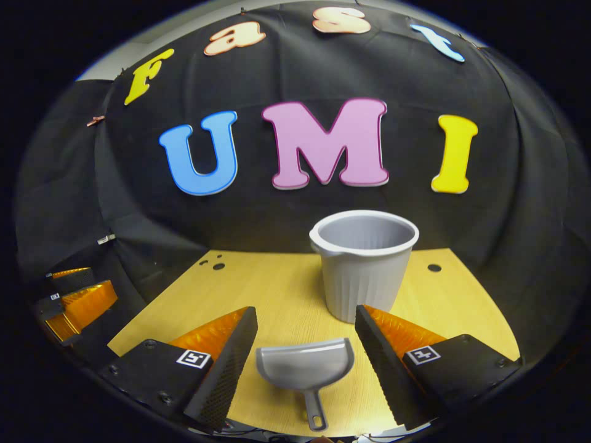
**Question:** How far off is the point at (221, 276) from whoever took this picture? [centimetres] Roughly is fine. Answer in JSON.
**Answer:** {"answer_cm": 77}

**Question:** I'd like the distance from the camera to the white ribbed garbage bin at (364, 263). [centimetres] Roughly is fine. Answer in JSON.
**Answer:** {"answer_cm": 34}

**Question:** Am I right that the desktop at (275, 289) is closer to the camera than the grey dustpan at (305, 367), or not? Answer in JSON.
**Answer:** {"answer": false}

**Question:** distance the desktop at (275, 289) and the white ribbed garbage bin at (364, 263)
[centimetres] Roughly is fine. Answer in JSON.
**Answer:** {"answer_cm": 42}

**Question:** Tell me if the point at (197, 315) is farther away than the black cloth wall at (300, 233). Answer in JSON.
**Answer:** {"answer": false}

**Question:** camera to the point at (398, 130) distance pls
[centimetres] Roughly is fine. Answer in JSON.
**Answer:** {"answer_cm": 51}

